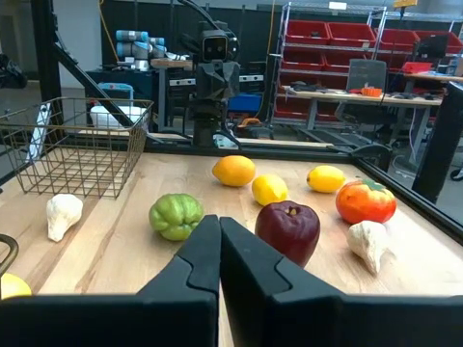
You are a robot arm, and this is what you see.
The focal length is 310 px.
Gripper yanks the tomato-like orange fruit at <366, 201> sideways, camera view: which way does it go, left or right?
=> Left
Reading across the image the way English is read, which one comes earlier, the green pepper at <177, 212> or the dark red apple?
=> The green pepper
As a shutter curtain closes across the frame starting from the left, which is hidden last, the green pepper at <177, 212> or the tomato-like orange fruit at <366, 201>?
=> The tomato-like orange fruit
